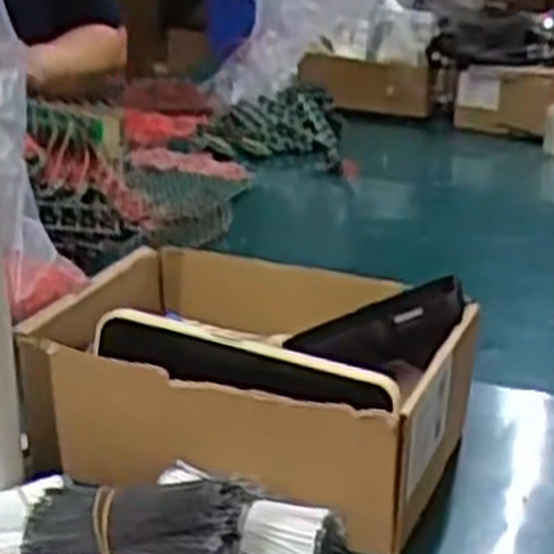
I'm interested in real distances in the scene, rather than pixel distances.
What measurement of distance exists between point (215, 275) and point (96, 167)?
30.3 cm

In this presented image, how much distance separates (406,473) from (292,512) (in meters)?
0.058

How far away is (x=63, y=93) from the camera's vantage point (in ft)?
4.355

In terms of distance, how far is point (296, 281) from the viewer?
0.630 metres

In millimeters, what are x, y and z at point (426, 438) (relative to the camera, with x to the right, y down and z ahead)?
(75, 81, 526)

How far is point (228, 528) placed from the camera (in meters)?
0.453

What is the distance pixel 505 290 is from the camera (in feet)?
2.950

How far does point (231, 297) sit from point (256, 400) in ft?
0.516

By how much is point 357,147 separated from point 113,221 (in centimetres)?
57.2

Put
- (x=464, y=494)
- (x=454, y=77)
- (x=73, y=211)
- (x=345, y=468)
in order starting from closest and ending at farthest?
(x=345, y=468) < (x=464, y=494) < (x=73, y=211) < (x=454, y=77)

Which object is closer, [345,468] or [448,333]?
[345,468]

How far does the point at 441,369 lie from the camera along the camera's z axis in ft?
1.777

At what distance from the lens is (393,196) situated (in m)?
1.360

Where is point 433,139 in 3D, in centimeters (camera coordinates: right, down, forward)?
(22.1, -19.2, 153.5)

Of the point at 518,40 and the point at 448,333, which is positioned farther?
the point at 518,40

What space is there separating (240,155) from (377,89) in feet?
1.075

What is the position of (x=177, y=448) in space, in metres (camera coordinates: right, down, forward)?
(-0.050, 0.086, 0.534)

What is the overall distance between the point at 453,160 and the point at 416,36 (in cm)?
18.6

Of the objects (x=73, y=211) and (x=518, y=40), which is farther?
(x=518, y=40)

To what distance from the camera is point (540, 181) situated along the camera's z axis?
1.414 m

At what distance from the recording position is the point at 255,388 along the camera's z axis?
50.0cm

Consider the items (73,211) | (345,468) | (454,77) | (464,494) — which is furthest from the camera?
(454,77)

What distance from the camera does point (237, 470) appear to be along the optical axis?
1.713ft
